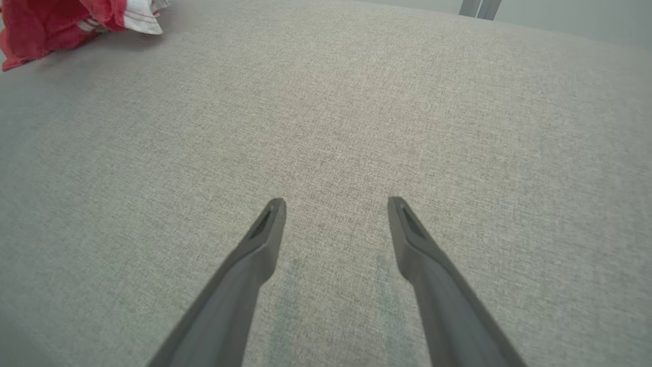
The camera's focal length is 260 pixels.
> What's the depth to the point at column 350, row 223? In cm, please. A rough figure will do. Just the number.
15
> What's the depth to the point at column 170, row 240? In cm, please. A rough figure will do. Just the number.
16
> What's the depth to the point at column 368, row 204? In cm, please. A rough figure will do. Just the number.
16
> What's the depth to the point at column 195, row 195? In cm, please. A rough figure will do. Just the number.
17
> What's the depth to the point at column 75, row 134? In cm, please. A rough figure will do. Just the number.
22
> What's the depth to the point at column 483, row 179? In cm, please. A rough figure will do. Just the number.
16
